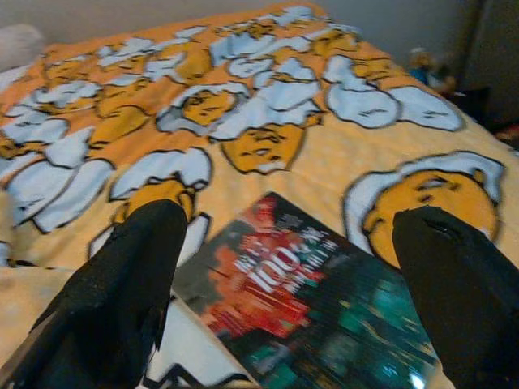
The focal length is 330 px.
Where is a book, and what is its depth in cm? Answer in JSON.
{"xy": [306, 309], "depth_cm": 26.5}
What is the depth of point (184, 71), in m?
0.72
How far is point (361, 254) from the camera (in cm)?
29.3
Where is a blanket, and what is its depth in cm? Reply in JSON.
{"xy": [209, 113], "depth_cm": 56.2}
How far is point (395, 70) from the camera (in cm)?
59.7
